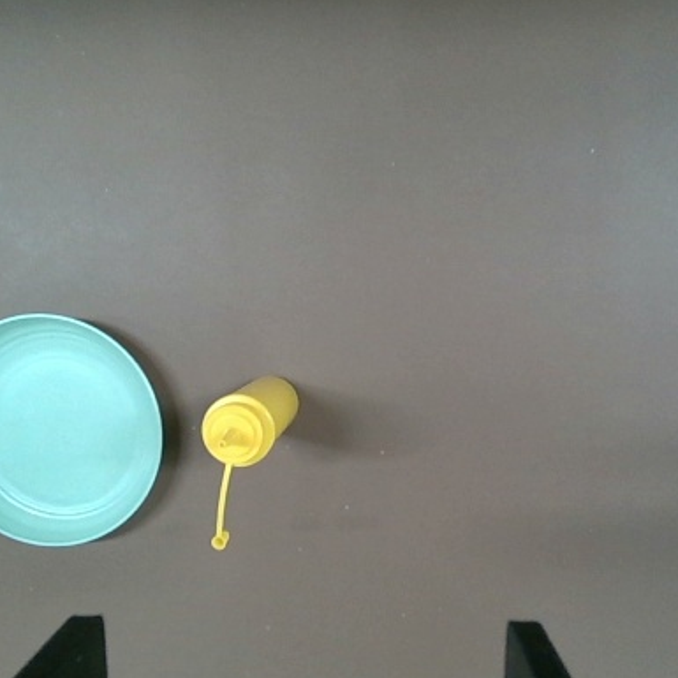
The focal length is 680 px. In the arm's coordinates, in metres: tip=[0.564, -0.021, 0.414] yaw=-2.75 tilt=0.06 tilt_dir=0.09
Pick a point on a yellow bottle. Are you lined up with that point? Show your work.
Yellow bottle: pixel (243, 423)
Going straight down, the gripper lands at: (368, 409)
Offset right in the image ≈ -0.073 m
Offset up in the image ≈ 0.011 m, ignoring height (the point only appears below the landing spot because of the viewpoint)
Image right, in the arm's axes = (cos(yaw), sin(yaw)) = (cos(-2.75), sin(-2.75)) = (-0.924, -0.382)
Image up, in the arm's axes = (-sin(yaw), cos(yaw)) = (0.382, -0.924)
Move = offset right * image right + offset up * image up = -0.073 * (-0.924, -0.382) + 0.011 * (0.382, -0.924) = (0.072, 0.018) m
New position = tip + move = (0.564, -0.021) + (0.072, 0.018) = (0.636, -0.003) m
Distance to move = sqrt(0.072^2 + 0.018^2) = 0.074 m
Lined up (within 0.02 m)? 0.074 >= 0.02, so no
